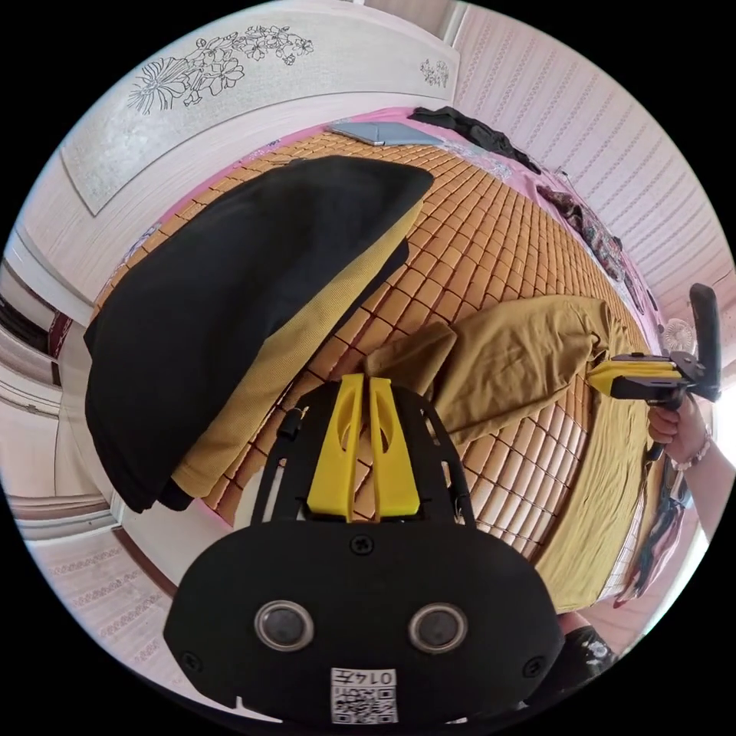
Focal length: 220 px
Query: The spot at 538,233 or the spot at 218,276, farther from camera?
Result: The spot at 538,233.
Query: The spot at 246,303 or the spot at 199,504, farther from camera?
Result: The spot at 199,504.
Query: The spot at 345,538 or the spot at 470,432, farther from camera?
Result: The spot at 470,432.
Query: What's the depth of the spot at 308,280 in this frame? Round it.
Result: 11 cm.
Query: Straight-line distance, the spot at 199,504 to the spot at 345,538? Round it.
Result: 19 cm.
